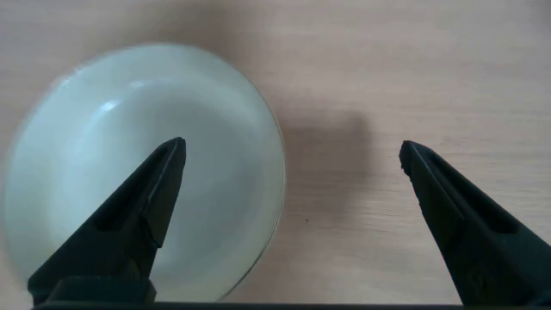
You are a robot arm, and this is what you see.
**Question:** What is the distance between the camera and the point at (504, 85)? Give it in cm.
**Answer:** 16.6 centimeters.

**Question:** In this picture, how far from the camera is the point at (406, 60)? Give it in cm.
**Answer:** 17.5 centimeters.

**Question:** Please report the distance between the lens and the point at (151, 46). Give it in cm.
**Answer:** 15.4 centimeters.

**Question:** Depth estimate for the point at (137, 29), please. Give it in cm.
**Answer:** 19.4 centimeters.

